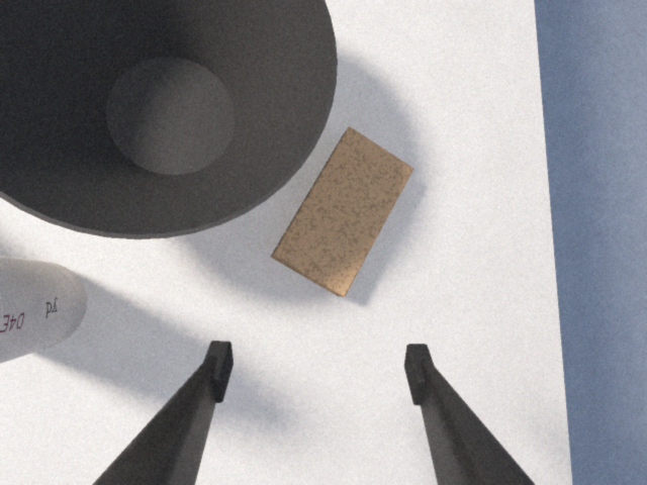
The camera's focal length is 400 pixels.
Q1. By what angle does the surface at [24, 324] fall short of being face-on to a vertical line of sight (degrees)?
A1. Approx. 90 degrees

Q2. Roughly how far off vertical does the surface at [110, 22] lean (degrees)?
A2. Approx. 33 degrees

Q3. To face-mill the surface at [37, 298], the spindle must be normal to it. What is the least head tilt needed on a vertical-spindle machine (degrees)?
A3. Approx. 90 degrees

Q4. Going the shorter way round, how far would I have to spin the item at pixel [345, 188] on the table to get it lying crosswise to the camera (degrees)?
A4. Approx. 60 degrees

